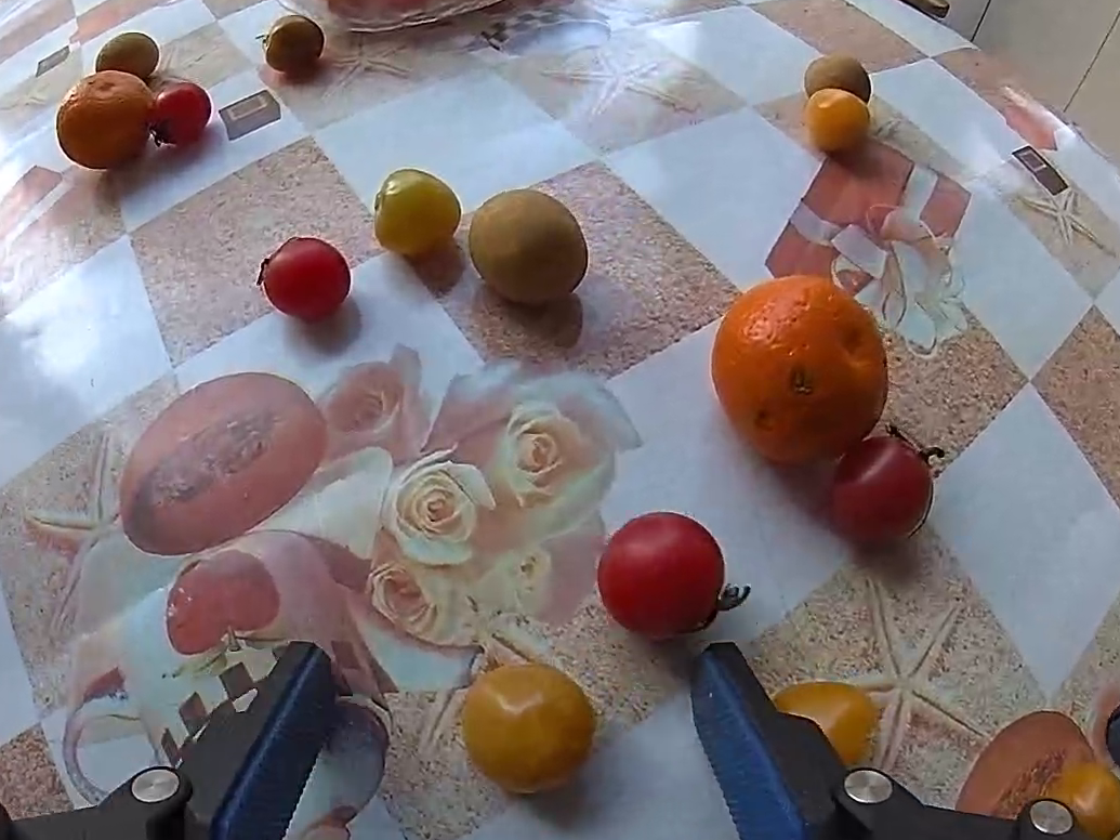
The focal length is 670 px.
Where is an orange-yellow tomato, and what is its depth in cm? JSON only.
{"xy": [525, 713], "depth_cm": 10.7}
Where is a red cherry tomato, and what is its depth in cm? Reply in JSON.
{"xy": [302, 278], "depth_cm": 14.5}
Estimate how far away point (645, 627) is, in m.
0.116
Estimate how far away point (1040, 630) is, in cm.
12.2
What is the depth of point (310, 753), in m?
0.101
